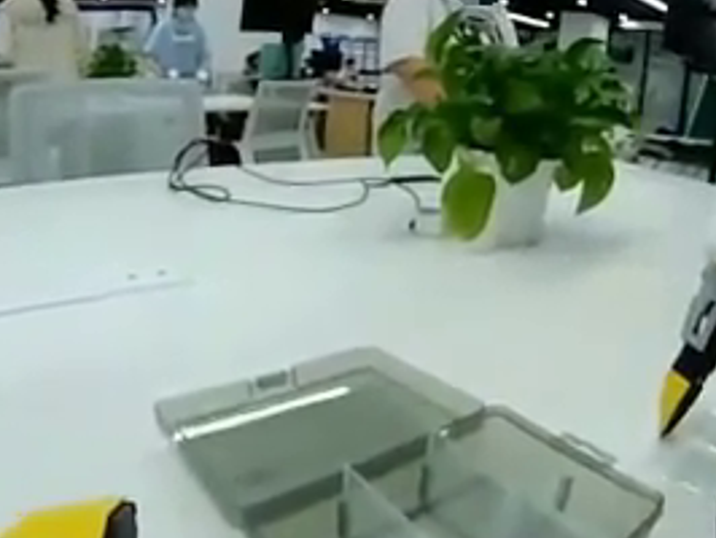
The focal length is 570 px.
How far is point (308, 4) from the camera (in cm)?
384.4
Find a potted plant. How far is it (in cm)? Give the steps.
Pixel: (526, 122)
Endpoints: (396, 110), (612, 156)
Size in the image = √((612 - 396)² + (156 - 110)²) = 221 px
Real size ≈ 29.3 cm
Depth = focal length · real size / size in the image = 570 · 29.3 / 221 = 75.6 cm
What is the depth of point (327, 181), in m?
1.097
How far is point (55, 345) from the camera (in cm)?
39.4
